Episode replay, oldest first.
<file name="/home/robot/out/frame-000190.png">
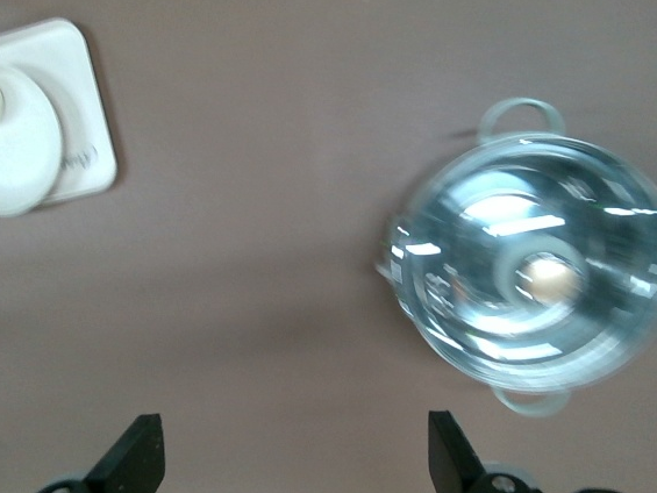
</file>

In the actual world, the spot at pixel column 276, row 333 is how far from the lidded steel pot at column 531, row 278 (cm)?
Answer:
34.4 cm.
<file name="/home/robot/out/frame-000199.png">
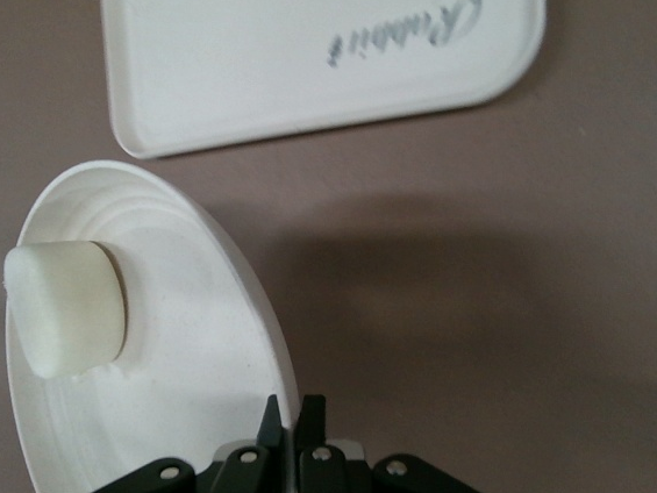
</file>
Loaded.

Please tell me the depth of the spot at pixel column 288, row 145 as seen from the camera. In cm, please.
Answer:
28.4 cm.
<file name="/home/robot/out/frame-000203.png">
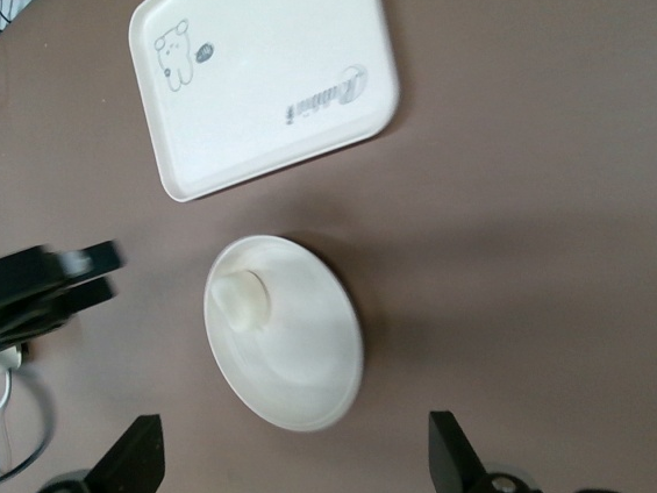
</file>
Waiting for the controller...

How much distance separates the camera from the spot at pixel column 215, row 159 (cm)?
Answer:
46.1 cm.
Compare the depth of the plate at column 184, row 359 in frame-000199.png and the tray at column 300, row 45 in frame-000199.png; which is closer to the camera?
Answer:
The plate.
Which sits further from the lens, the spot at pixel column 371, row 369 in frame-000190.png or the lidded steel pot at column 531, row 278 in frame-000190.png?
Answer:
The spot at pixel column 371, row 369 in frame-000190.png.
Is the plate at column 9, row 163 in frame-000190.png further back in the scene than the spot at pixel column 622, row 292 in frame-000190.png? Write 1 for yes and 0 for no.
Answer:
1
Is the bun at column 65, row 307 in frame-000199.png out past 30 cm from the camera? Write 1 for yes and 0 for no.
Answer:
0
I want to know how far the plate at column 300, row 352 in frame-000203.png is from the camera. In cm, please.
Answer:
43.0 cm.
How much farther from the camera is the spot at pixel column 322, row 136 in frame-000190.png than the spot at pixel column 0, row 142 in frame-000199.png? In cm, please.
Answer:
10.8 cm.
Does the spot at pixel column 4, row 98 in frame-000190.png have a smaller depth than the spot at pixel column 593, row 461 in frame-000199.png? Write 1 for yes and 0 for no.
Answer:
0
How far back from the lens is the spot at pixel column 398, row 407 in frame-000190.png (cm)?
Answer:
59.5 cm.
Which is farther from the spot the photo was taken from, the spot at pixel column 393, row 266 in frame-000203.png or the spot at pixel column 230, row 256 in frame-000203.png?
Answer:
The spot at pixel column 230, row 256 in frame-000203.png.
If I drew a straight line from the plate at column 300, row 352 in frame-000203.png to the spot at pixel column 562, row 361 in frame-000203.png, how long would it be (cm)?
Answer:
22.5 cm.
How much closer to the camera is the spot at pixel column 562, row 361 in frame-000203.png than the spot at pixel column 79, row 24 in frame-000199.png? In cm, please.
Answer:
6.5 cm.
